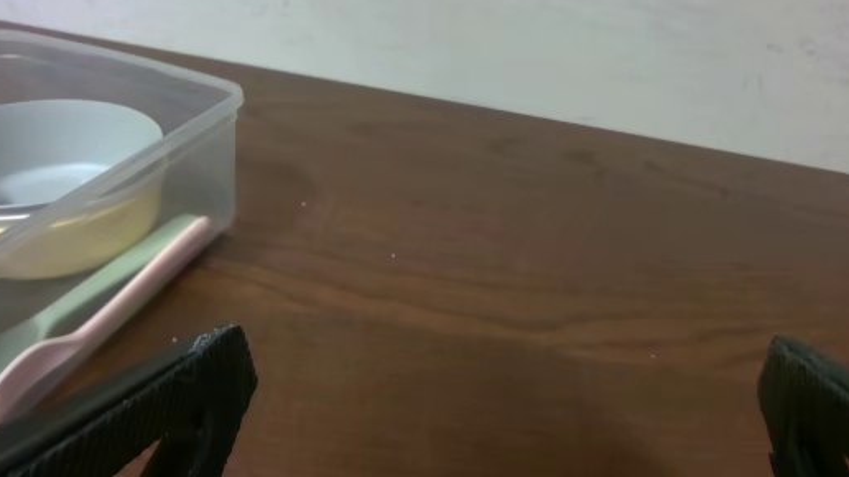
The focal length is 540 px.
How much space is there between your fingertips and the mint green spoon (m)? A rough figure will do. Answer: Approximately 0.27 m
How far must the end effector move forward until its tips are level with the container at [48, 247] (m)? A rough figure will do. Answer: Approximately 0.12 m
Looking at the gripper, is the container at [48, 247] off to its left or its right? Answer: Left
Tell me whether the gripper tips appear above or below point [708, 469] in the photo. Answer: Above
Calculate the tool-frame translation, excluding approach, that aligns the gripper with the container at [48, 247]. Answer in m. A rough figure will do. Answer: 0.20 m to the left, 0.05 m down
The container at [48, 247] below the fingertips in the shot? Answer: No
